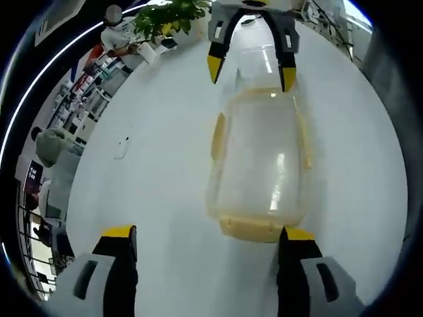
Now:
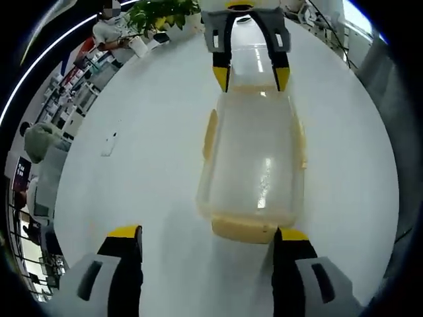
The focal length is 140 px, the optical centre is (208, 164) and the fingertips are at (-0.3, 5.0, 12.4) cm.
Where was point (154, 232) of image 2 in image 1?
[161, 234]
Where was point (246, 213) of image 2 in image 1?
[253, 214]
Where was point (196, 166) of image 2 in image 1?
[205, 168]
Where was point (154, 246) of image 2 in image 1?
[161, 247]
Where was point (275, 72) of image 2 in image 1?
[282, 72]
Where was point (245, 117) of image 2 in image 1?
[253, 119]
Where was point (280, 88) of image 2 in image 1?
[285, 89]
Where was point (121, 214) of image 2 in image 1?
[130, 217]
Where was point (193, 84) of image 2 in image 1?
[201, 89]
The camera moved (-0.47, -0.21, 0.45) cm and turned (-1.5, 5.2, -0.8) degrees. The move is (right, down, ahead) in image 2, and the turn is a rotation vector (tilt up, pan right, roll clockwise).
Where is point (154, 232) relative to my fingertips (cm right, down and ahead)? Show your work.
In image 1: (161, 234)
Lens distortion: too large to triangulate
Depth ≈ 15.6 cm
Right of the camera ≈ -7.1 cm
Down from the camera ≈ 8.9 cm
Offset = (right, down, depth) - fingertips = (-7.1, 8.9, 15.6) - (-0.3, 5.0, 12.4) = (-6.8, 3.9, 3.2) cm
Between the fingers? no
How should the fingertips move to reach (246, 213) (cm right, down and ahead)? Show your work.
In image 1: (253, 214)
Lens distortion: small
Without the rotation = (253, 214) rotated by (1.5, -5.2, 0.8) degrees = (238, 209)
Shift in x = 238 - 246 = -8 px, too small to triangulate
Depth ≈ 13.1 cm
Right of the camera ≈ 3.8 cm
Down from the camera ≈ 5.0 cm
Offset = (right, down, depth) - fingertips = (3.8, 5.0, 13.1) - (-0.3, 5.0, 12.4) = (4.1, 0.0, 0.7) cm
Between the fingers? maybe
